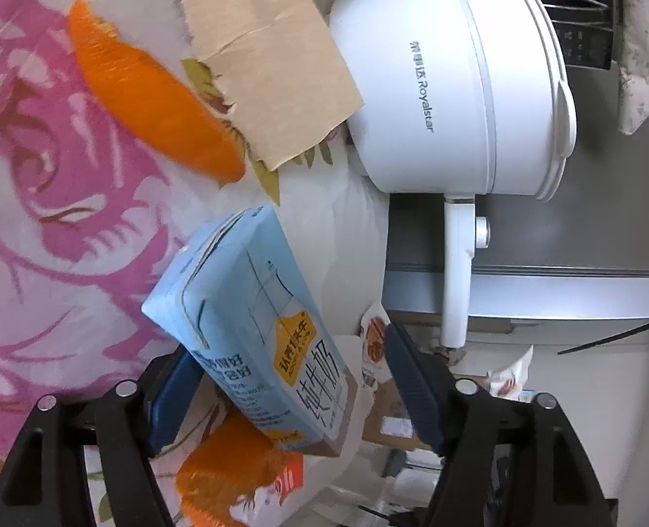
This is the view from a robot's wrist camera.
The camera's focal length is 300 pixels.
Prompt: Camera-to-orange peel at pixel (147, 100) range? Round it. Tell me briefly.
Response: I'd estimate 7 centimeters.

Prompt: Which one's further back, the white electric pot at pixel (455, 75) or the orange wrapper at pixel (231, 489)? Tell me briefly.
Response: That would be the white electric pot.

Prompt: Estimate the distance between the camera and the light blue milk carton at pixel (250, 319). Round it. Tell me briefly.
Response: About 9 centimeters.

